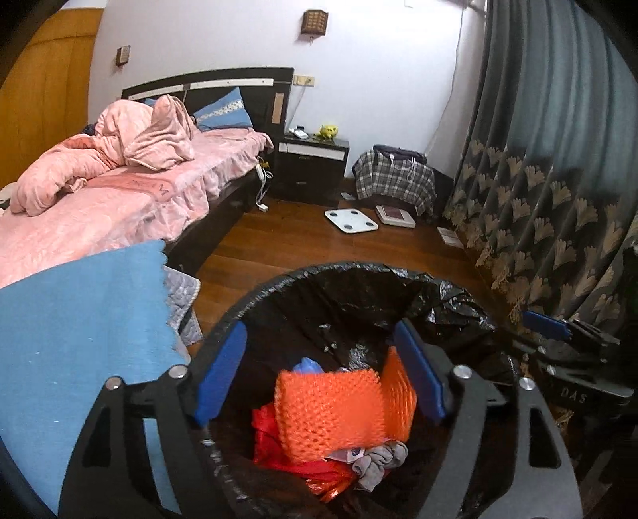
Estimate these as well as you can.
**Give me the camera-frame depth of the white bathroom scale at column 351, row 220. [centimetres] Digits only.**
164

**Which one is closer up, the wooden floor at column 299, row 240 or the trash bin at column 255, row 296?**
trash bin

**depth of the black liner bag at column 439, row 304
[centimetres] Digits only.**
29

